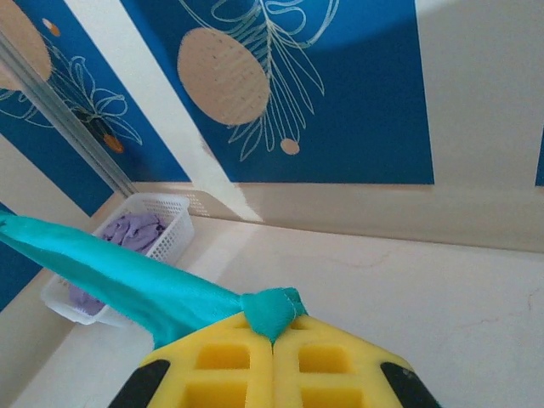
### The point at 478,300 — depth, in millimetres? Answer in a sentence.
The estimated depth of the point at 478,300 from the camera is 493 mm.

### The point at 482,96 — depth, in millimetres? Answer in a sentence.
The estimated depth of the point at 482,96 from the camera is 393 mm.

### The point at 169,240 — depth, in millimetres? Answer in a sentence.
The estimated depth of the point at 169,240 from the camera is 770 mm.

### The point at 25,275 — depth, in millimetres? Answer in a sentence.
The estimated depth of the point at 25,275 from the camera is 773 mm.

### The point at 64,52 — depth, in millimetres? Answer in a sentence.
The estimated depth of the point at 64,52 from the camera is 660 mm.

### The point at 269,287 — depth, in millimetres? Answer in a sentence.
The estimated depth of the point at 269,287 from the camera is 660 mm.

